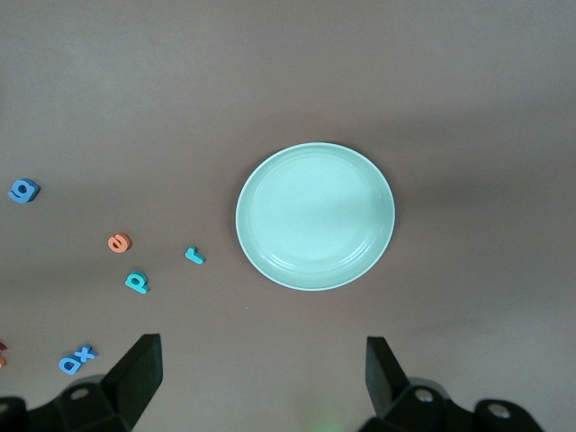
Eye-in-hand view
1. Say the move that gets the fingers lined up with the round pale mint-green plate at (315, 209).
Right by 4.6 centimetres; up by 3.6 centimetres
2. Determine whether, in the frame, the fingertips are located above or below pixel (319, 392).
Above
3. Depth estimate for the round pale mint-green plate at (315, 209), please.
45.3 centimetres
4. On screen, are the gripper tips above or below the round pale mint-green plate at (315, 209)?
Below
